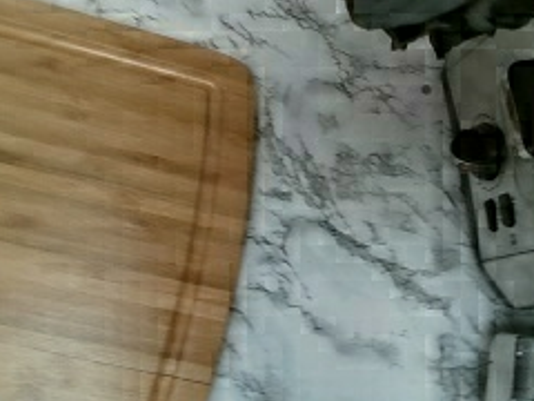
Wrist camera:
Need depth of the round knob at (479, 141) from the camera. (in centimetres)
Approx. 34.1 centimetres.

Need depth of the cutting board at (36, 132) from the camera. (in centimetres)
Approx. 34.1 centimetres.

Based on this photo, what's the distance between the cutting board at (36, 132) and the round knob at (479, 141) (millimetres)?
Approx. 220 millimetres.

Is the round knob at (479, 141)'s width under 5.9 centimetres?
Yes.

